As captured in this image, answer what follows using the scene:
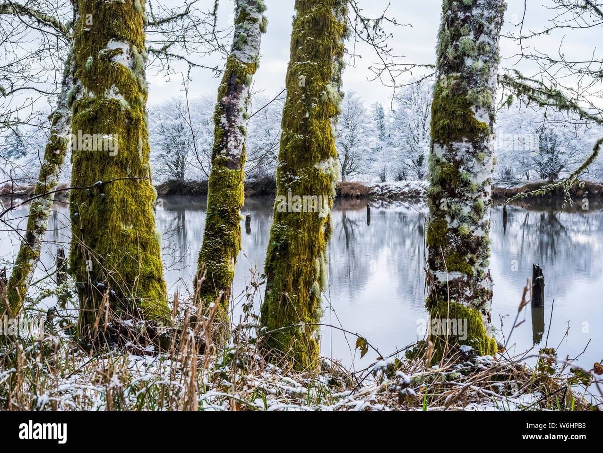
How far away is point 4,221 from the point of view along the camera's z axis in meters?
1.91

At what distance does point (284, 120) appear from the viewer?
152 inches

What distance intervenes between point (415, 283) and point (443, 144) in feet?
29.2

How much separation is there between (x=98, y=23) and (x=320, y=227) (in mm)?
2588

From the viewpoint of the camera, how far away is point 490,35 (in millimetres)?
2834

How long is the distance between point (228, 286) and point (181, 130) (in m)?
34.9

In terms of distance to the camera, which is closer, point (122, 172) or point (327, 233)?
point (122, 172)

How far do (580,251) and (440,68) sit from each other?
1502 centimetres

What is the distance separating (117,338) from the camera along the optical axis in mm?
2749

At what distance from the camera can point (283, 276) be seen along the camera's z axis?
138 inches

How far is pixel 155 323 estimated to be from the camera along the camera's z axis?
2780mm

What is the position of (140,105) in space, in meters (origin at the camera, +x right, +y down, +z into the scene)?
(-1.39, -1.04, 3.17)

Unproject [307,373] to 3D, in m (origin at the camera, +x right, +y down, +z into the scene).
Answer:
(0.04, 0.92, 2.31)

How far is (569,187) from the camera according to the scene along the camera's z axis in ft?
19.7

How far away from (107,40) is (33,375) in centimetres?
260

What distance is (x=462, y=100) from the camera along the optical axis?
9.29 feet

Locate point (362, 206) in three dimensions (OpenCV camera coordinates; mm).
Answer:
(5258, -1705, 31597)

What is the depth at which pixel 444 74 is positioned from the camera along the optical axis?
297cm

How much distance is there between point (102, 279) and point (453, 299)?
268cm

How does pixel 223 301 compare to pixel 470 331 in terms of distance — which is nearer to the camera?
pixel 470 331

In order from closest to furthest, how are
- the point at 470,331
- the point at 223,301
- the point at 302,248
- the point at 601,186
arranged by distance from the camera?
1. the point at 470,331
2. the point at 302,248
3. the point at 223,301
4. the point at 601,186

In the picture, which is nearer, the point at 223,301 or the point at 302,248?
the point at 302,248

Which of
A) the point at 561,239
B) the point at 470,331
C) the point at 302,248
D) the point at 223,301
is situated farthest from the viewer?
the point at 561,239
